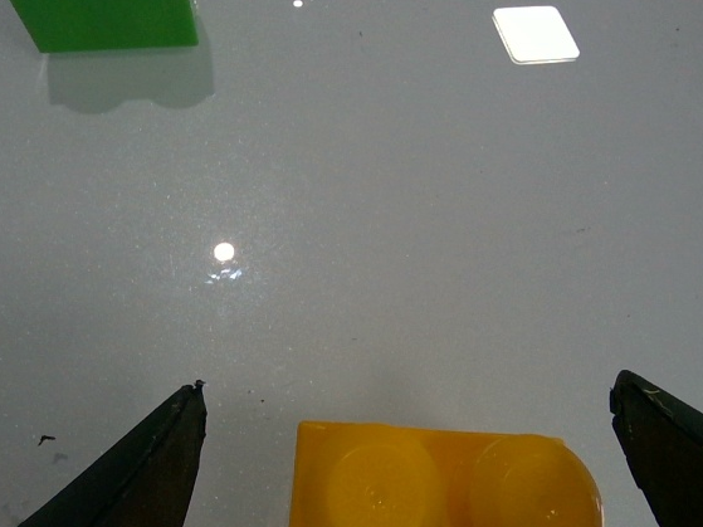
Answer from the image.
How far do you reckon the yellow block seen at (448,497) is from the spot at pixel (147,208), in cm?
13.9
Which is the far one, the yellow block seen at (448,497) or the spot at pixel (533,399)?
spot at pixel (533,399)
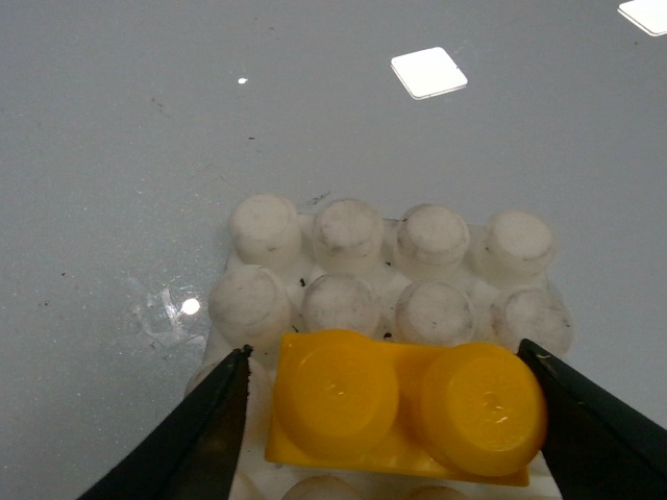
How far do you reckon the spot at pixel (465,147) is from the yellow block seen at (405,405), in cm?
15.7
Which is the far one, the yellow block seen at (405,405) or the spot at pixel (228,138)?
spot at pixel (228,138)
